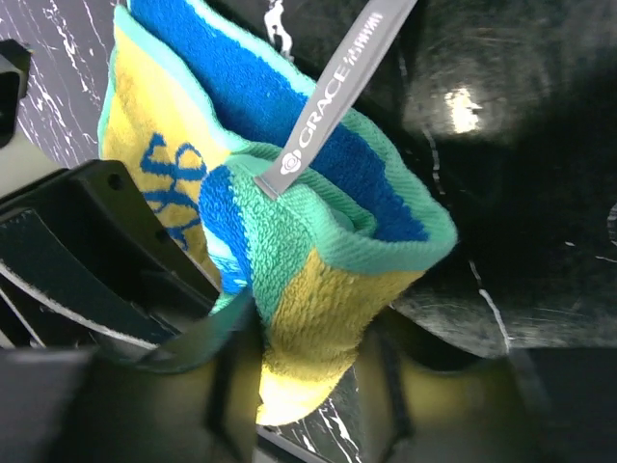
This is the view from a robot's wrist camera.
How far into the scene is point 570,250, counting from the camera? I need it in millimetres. Roughly 95 millimetres.
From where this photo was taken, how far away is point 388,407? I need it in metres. 0.070 metres, roughly.
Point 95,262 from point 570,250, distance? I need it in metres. Somewhere around 0.168 metres.
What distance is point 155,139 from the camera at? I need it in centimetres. 18.7 centimetres, roughly.
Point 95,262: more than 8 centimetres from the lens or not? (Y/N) Y
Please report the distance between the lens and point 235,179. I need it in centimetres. Its depth is about 10.9 centimetres.
